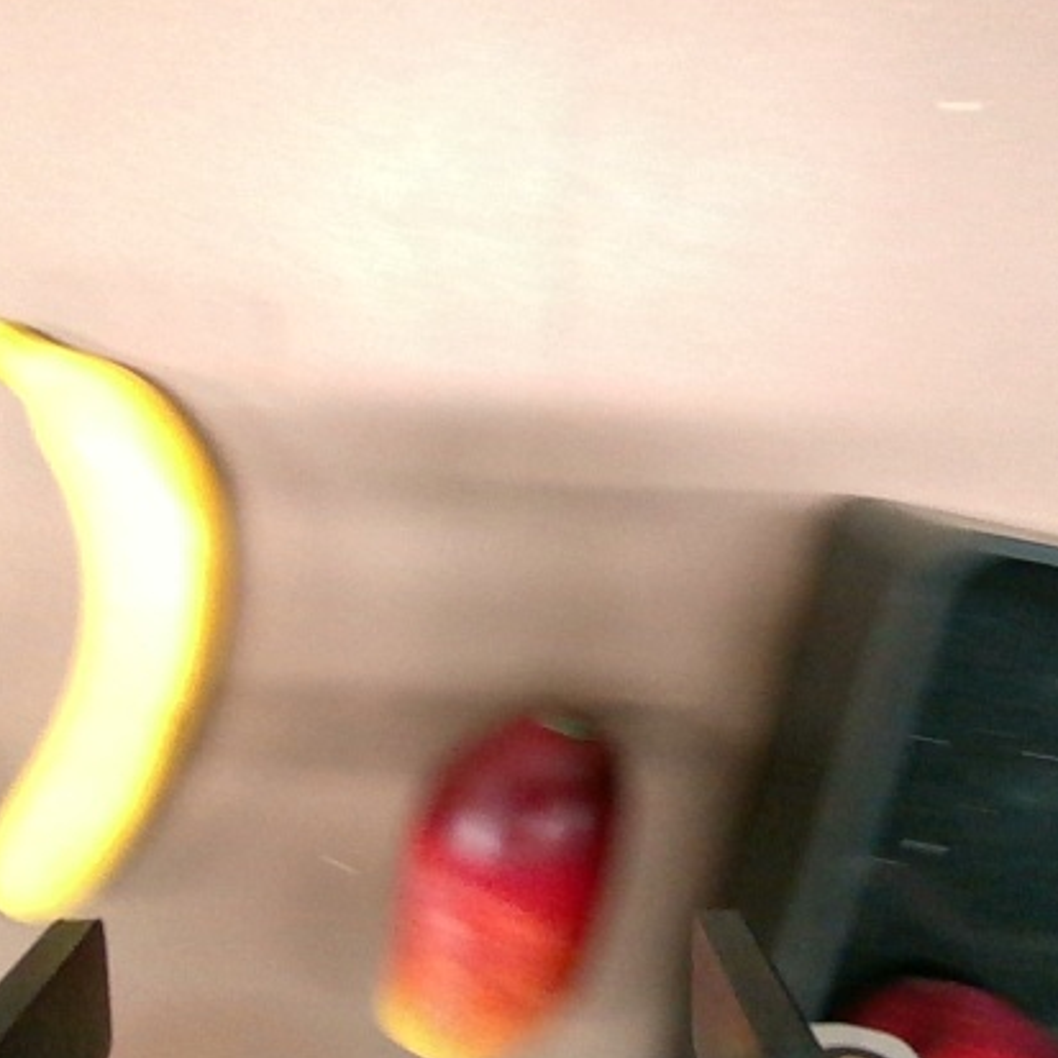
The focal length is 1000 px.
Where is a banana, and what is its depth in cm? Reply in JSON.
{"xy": [134, 467], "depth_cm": 28.0}
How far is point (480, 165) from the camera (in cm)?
27.9
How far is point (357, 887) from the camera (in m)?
0.339
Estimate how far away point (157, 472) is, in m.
0.280
